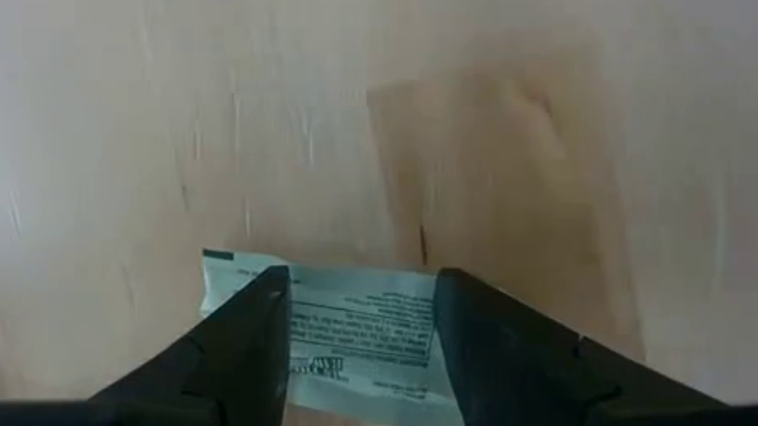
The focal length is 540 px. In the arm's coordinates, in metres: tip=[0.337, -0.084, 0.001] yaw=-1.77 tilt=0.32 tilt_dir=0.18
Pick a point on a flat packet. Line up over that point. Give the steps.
Flat packet: at (354, 345)
Spot straight below the gripper: (367, 290)
Offset right in the picture ≈ -0.002 m
Offset up in the picture ≈ -0.010 m
Picture right, in the arm's axes = (cos(yaw), sin(yaw)) = (cos(-1.77), sin(-1.77)) = (-0.198, -0.980)
Picture up, in the arm's axes = (-sin(yaw), cos(yaw)) = (0.980, -0.198)
Move = offset right * picture right + offset up * picture up = -0.002 * (-0.198, -0.980) + (-0.010) * (0.980, -0.198) = (-0.009, 0.004) m
Target = tip + move = (0.337, -0.084) + (-0.009, 0.004) = (0.328, -0.080) m
Distance to move = sqrt((-0.009)^2 + 0.004^2) = 0.010 m
Lined up before the move (within 0.02 m)? 0.010 < 0.02, so yes
